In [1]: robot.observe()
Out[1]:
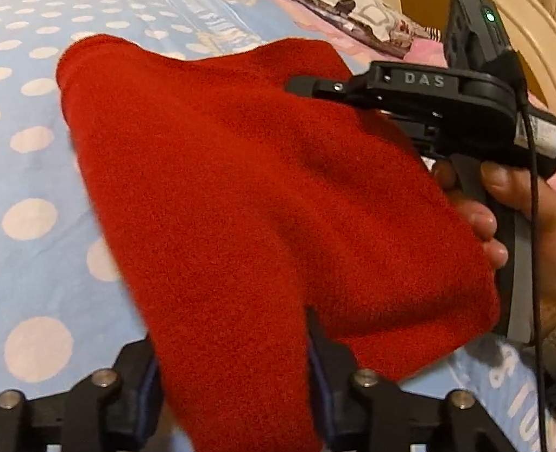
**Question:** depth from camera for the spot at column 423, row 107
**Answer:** Approximately 15.5cm.

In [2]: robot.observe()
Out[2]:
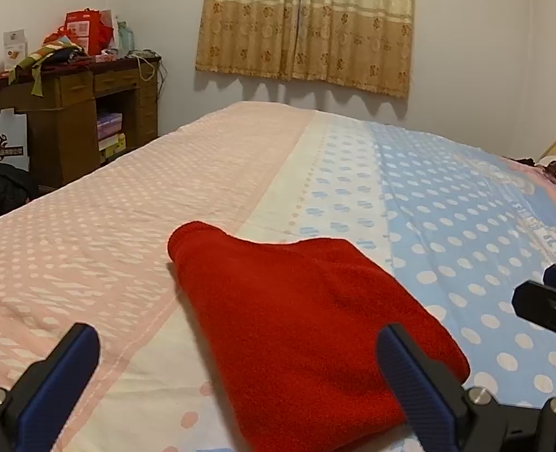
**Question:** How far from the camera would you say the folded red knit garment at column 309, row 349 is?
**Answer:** Estimated at 18.5cm.

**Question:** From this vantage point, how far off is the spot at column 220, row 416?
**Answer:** 17.5cm from the camera.

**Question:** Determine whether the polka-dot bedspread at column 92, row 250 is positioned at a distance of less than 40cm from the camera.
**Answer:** yep

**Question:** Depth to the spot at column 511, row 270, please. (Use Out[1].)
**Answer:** The camera is 16.2cm from the spot at column 511, row 270.

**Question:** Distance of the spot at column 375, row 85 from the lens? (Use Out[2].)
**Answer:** 205.3cm or so.

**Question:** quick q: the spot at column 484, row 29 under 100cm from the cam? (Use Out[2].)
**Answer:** nope

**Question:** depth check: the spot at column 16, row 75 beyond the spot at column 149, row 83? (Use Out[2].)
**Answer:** nope

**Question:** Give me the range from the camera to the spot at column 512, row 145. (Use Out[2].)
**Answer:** Estimated at 202.5cm.

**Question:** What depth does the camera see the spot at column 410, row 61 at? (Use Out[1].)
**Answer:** Estimated at 61.4cm.

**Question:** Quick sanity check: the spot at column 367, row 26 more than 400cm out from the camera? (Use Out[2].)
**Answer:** nope

